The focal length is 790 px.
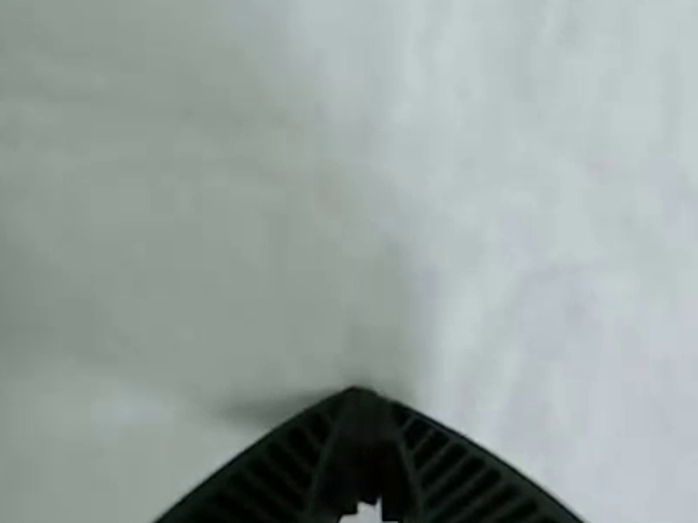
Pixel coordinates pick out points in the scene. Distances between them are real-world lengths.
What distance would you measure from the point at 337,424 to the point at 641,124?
7.3 cm

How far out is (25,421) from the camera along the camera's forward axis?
0.14 meters

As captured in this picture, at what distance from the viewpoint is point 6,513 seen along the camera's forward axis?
144 millimetres

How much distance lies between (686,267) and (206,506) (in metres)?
0.10

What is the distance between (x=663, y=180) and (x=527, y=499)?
0.225 ft

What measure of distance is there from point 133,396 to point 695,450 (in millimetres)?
112

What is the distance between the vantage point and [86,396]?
138 millimetres

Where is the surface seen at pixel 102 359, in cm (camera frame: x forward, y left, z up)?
(13.6, 4.1, -1.7)

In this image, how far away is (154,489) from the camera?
0.472 feet

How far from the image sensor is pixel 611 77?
132 mm

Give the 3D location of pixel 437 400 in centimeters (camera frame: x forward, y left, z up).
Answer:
(14.6, -1.6, -2.6)

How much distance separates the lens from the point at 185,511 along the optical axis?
0.326ft

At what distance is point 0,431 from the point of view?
5.49 inches

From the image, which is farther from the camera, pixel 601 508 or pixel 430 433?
pixel 601 508

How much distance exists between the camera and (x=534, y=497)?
3.93 inches

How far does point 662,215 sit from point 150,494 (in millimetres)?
105

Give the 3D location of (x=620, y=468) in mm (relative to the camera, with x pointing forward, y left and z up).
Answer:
(158, -56, -43)

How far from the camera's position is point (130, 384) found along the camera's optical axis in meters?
0.14

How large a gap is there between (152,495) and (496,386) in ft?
0.22
